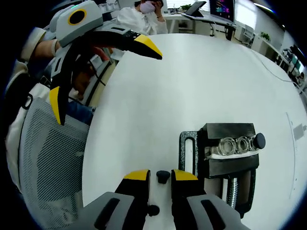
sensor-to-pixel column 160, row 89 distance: 19.4 centimetres
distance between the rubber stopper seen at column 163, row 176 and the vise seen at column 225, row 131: 9.5 centimetres
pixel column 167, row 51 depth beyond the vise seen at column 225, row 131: 16.3 centimetres
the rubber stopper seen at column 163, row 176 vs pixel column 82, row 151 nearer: the rubber stopper seen at column 163, row 176
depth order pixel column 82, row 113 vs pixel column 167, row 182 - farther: pixel column 82, row 113
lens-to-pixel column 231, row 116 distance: 15.1 centimetres
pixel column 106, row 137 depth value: 16.7 centimetres
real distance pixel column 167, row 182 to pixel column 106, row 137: 12.8 centimetres
